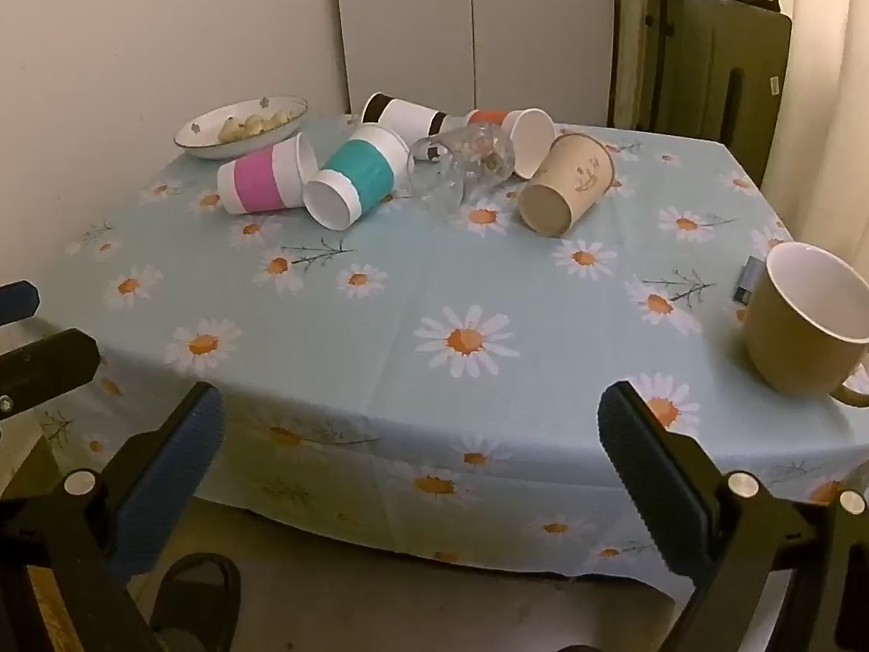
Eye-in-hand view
Input: How wide must the gripper open to fit around the teal-banded cup @ [369, 167] (cm)? No need to be exact. Number only.
Output: 6
Input: I'd like the real length of the teal-banded cup @ [369, 167], please. (Unit: cm) No need to be exact. Number only.
Output: 11
Input: Tell me the distance between the camera and the tan mug @ [789, 350]. (Unit: cm) No need to be exact. Number only.
Output: 20
Input: At what distance from the camera does the beige paper cup @ [573, 177] appear (cm)? No need to be exact. Number only.
Output: 36
